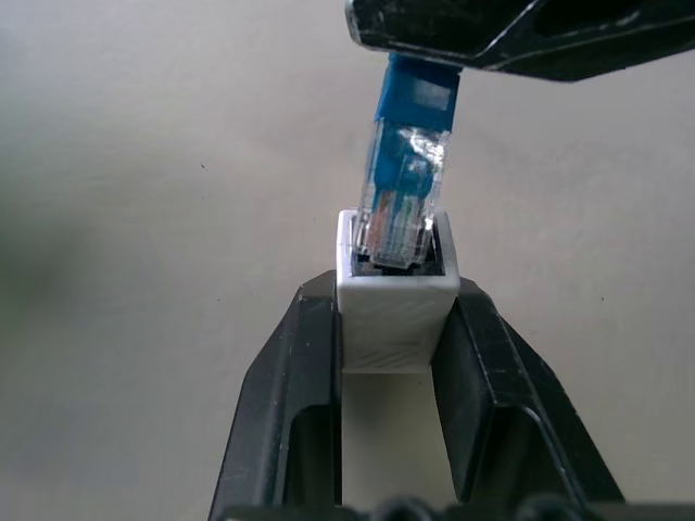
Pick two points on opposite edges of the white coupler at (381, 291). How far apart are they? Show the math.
True span ≈ 2.1 cm
Edge pixels: (337, 291), (458, 291)
Apparent span = 458 - 337 = 121 px
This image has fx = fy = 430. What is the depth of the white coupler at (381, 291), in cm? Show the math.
Depth = focal length * true span / apparent span = 430 * 2.1 / 121 = 7.5 cm
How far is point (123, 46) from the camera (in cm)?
14.4
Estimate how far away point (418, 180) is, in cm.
6.7
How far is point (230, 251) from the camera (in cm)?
11.2
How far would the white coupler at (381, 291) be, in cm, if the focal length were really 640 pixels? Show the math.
Depth = focal length * true span / apparent span = 640 * 2.1 / 121 = 11.1 cm
